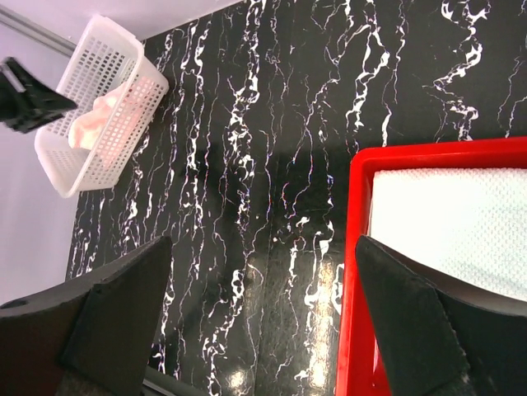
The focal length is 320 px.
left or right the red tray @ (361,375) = Right.
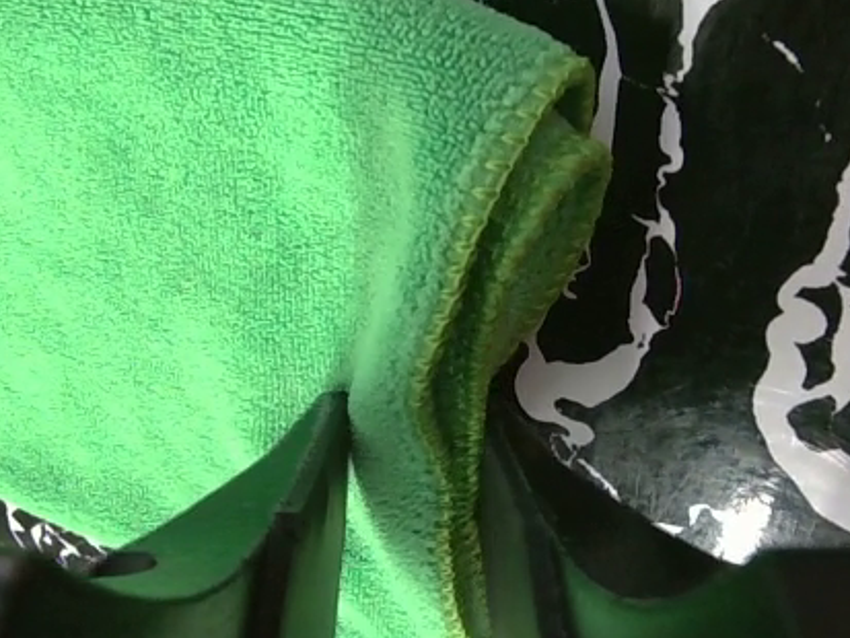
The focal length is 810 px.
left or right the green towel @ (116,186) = Left.
